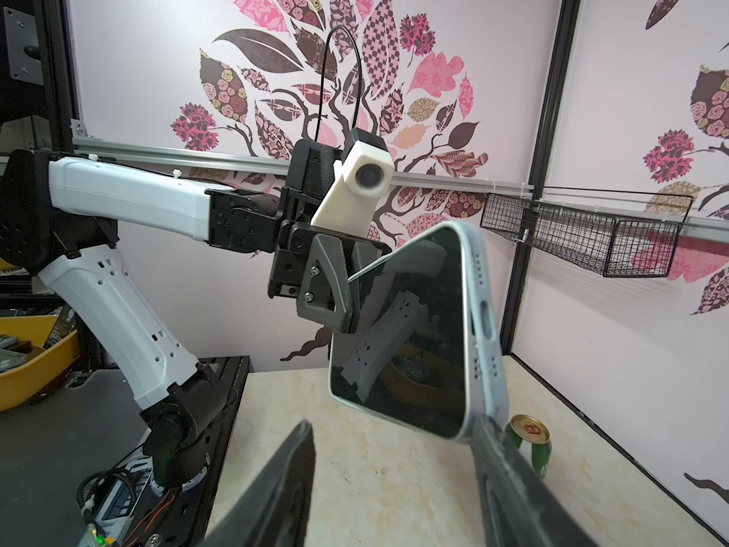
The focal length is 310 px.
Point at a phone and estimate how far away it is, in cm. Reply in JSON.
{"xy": [419, 379], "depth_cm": 12.0}
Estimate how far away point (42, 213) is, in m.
0.33
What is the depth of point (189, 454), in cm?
41.7
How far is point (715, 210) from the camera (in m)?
0.50
